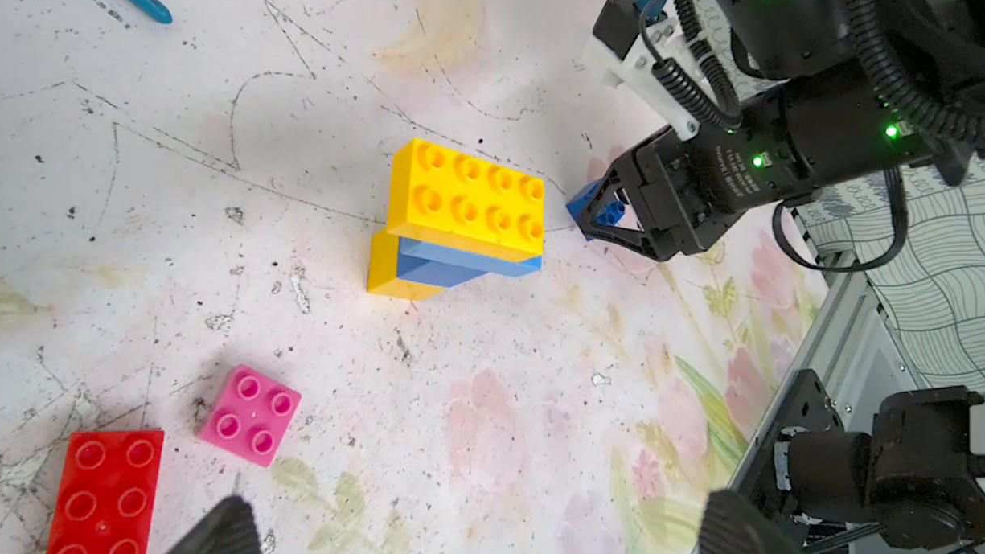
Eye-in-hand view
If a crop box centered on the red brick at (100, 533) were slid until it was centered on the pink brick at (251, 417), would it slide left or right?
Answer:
right
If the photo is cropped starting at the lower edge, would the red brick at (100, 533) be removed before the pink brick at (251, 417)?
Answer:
yes
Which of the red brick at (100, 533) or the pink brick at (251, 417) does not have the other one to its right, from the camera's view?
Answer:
the pink brick
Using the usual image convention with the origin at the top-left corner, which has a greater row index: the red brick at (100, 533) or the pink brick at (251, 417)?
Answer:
the red brick
